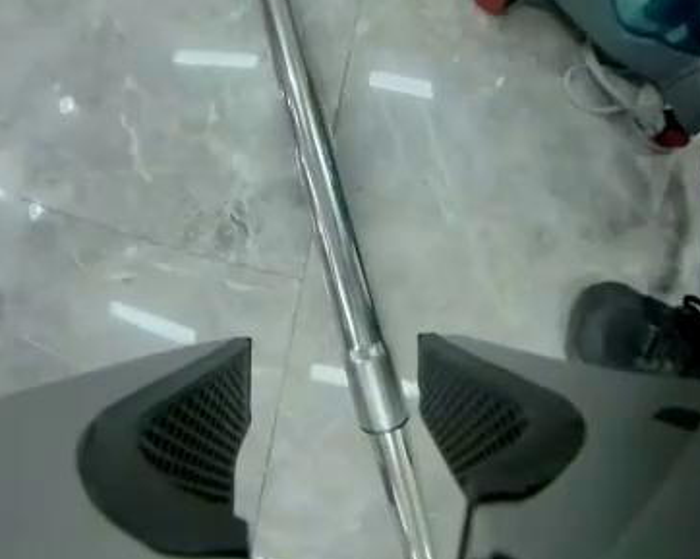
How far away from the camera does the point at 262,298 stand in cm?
27.8

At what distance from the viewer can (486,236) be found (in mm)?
271

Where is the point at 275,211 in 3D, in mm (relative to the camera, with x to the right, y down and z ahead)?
(-70, -62, 265)

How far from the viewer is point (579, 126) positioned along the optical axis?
10.01 inches

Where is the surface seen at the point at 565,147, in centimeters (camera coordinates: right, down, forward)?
(23.8, -12.8, 25.8)

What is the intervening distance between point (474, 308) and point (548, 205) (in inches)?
5.11

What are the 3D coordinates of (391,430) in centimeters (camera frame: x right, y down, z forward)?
(3.7, 13.5, 26.0)

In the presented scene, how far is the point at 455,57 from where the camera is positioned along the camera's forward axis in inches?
9.45

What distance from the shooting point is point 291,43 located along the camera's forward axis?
0.221 m

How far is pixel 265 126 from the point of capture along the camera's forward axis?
251 mm

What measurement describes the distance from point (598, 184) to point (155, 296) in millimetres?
498

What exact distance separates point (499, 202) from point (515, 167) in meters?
0.041

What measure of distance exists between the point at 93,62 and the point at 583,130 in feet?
2.032

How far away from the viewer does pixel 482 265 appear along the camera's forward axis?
27.5cm

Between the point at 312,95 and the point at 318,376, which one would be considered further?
the point at 318,376

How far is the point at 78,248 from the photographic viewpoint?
0.270 meters

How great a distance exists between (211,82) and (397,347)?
333 millimetres

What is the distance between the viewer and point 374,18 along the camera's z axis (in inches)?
9.09

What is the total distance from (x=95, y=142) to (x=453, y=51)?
0.430m
